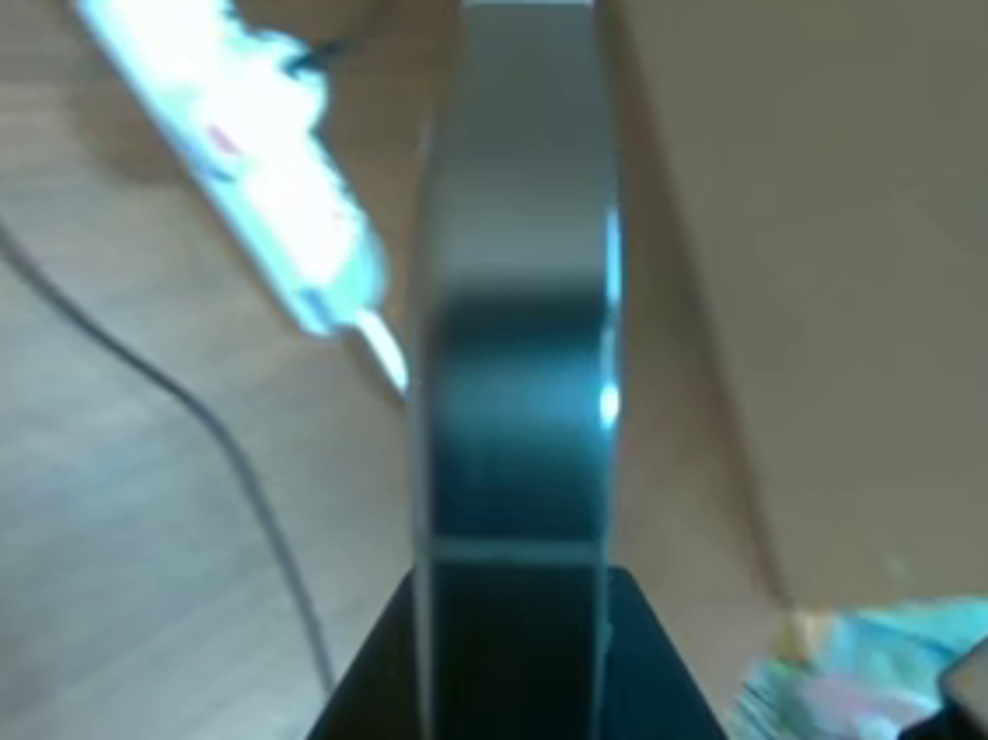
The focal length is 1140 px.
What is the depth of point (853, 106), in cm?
92.9
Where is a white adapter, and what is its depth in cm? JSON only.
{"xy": [232, 99], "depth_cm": 49.9}
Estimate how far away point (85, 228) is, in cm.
48.2
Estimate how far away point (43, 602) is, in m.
0.43
